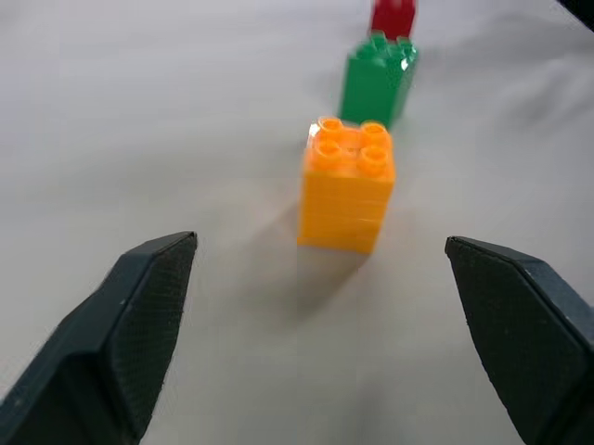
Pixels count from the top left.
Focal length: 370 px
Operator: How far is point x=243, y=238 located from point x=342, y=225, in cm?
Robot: approx 4.1 centimetres
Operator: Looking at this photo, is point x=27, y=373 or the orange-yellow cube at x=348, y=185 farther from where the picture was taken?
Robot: Probably the orange-yellow cube at x=348, y=185.
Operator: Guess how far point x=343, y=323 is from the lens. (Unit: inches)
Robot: It's about 4.9 inches away.
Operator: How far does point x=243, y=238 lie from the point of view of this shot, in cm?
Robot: Approximately 15.1 centimetres.
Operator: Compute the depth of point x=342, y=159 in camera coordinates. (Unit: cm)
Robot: Somewhere near 13.1 centimetres.
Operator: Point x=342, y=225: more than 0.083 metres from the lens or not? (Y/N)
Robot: Y
